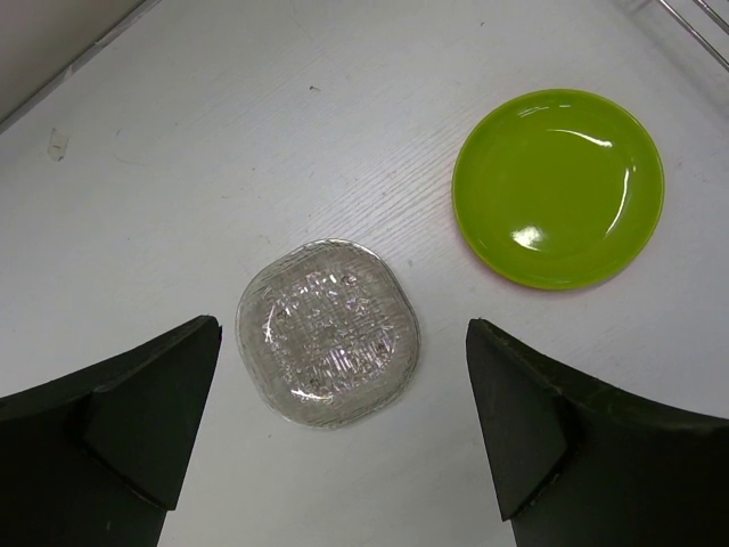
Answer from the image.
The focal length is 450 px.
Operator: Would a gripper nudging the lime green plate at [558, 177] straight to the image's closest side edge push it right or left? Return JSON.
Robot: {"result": "right"}
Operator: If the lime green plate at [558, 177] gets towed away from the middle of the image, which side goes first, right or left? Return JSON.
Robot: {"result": "right"}
